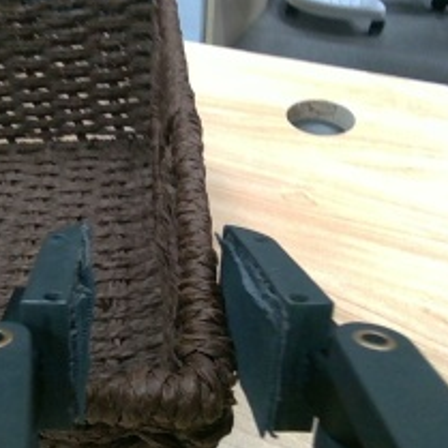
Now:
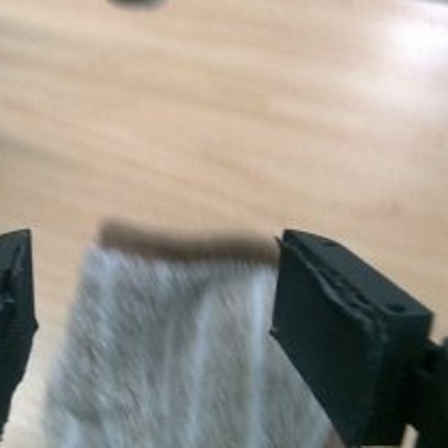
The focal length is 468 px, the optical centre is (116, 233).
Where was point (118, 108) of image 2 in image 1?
[319, 246]
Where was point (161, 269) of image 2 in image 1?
hidden
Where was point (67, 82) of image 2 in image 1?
[262, 214]
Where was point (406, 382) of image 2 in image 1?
on the gripper
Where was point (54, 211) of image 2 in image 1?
hidden
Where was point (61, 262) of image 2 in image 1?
hidden
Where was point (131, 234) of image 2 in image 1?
hidden
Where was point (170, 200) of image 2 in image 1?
hidden
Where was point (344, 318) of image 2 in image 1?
on the gripper
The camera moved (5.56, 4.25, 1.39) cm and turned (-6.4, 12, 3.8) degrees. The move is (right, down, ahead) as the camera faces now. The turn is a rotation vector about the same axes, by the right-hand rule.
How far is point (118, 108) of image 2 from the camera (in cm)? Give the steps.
Same point in image 1: (319, 246)
Lens distortion: small
Without the rotation = (319, 246) rotated by (6.4, -12, -3.8) degrees = (210, 185)
Shift in x = 210 - 118 = 92 px
Pixels from centre = 210 - 116 = 94 px
Depth = (focal length * move right - pixels from centre * move ahead) / shift = (468 * 5.56 - 94 * 1.39) / 92 = (2602.08 - 130.66) / 92 = 2471.42 / 92 = 26.9 cm
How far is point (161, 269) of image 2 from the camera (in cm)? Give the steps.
Same point in image 1: hidden, so can't triangulate
Estimated depth: about 20.0 cm
